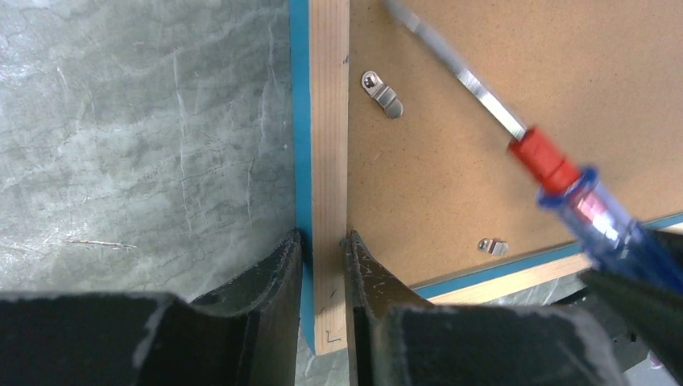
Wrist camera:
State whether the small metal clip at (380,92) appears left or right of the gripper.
To line up with the small metal clip at (380,92), the gripper must shift right.
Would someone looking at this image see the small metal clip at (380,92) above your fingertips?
Yes.
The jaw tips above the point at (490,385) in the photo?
Yes.
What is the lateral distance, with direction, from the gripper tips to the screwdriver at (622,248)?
The lateral move that lines the hand up with the screwdriver at (622,248) is 11.4 cm to the right.
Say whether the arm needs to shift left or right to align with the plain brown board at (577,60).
With the gripper as reference, the plain brown board at (577,60) sits to the right.
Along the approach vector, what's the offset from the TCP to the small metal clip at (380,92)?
The forward offset of the small metal clip at (380,92) from the gripper's fingertips along the approach axis is 4.1 cm.
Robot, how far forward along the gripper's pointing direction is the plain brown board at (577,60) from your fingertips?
The forward distance from the fingertips along the gripper's pointing direction to the plain brown board at (577,60) is 8.9 cm.
